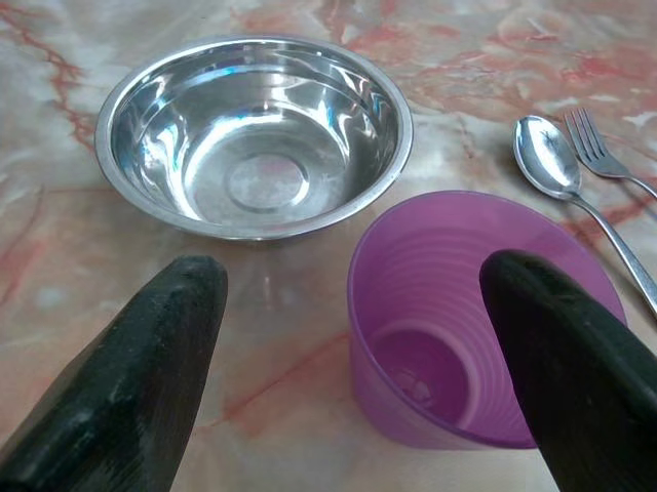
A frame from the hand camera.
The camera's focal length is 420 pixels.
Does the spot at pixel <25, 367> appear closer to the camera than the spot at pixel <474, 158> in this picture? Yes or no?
Yes
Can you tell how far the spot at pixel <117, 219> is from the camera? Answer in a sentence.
I'd estimate 218 mm.
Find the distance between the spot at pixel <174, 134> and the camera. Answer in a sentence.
The depth is 223 mm.
